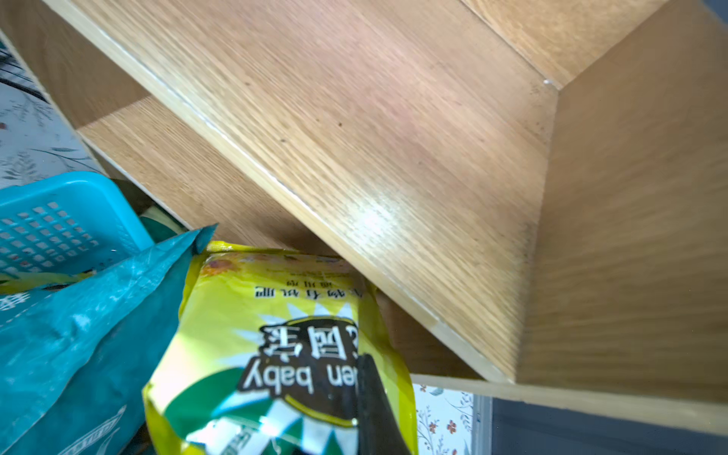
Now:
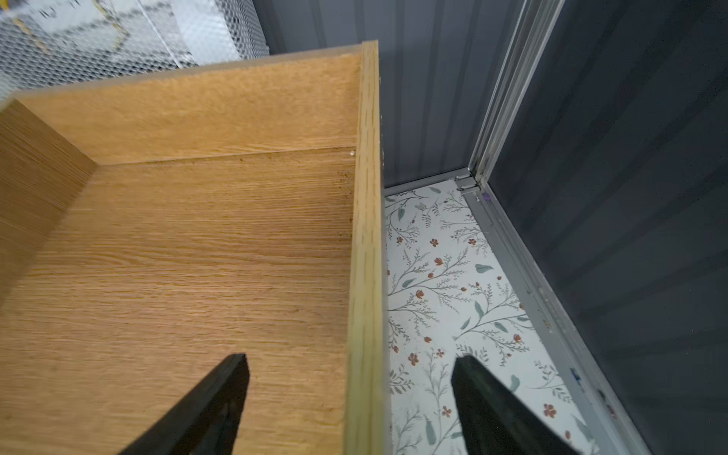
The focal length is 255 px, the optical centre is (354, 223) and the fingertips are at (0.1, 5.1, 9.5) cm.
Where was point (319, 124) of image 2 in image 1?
[552, 28]
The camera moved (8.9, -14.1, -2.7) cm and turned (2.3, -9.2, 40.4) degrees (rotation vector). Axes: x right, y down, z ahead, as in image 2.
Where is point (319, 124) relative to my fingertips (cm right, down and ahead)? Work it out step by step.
Match in image 1: (552, 28)
Lens distortion: small
With the camera's turn undone = (552, 28) rotated by (-2.3, 9.2, -40.4) degrees = (421, -72)
Disparity in y = -72 - 124 = -196 px
Pixels from centre = -72 - 223 = -295 px
Depth = (focal length * move down - pixels from centre * move ahead) / disparity = (255 * (-14.1) - (-295) * (-2.7)) / (-196) = (-3595.5 - 796.5) / (-196) = -4392 / (-196) = 22.4 cm
Right of the camera ≈ -3.0 cm
Down from the camera ≈ -8.1 cm
From the fingertips = (right, down, depth) - fingertips = (-3.0, -8.1, 22.4) - (0.1, 5.1, 9.5) = (-3.1, -13.2, 12.9) cm
Would the fingertips close on that exact spot? no
